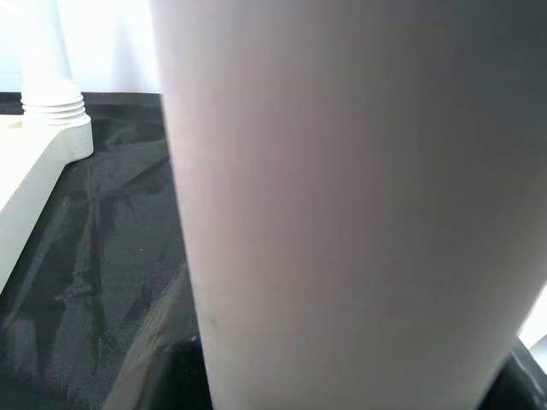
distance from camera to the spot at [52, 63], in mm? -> Roughly 289mm from the viewpoint.
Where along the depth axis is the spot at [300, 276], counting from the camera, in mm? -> Somewhere near 48mm.
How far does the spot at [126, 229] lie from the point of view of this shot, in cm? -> Approximately 26.3cm.
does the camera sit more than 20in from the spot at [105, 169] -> no
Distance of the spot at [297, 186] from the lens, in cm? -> The spot at [297, 186] sits about 4.3cm away.
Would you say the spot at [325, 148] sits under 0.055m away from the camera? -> yes
